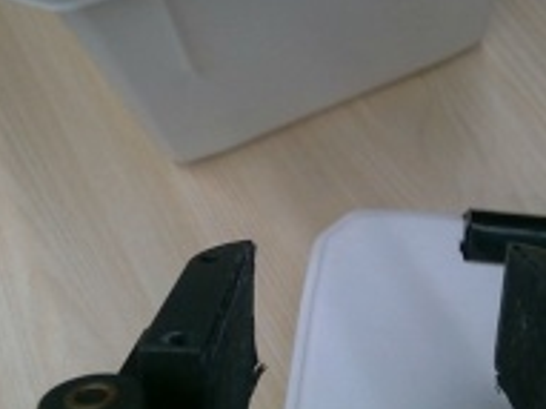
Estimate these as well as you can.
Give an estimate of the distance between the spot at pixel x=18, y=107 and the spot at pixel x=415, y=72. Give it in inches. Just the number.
7
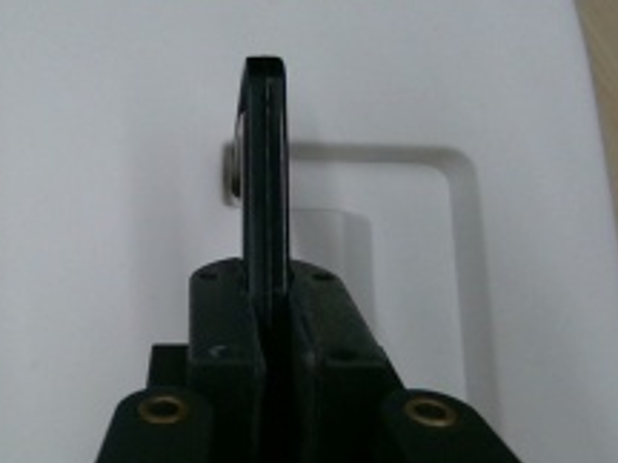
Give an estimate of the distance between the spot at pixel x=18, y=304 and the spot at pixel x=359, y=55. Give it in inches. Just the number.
5
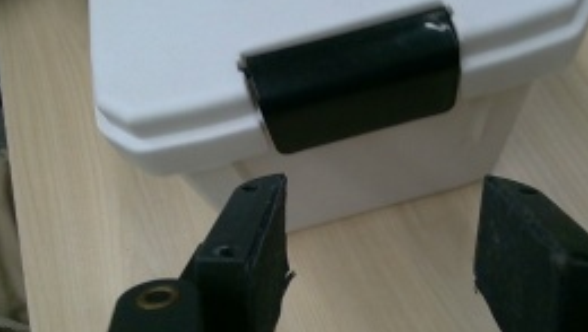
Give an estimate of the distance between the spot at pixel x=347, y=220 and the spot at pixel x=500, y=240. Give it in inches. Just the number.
8
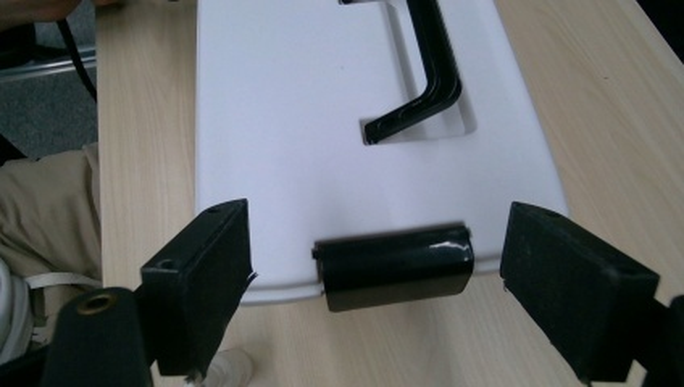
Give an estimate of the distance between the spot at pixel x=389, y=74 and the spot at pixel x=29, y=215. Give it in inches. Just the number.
17
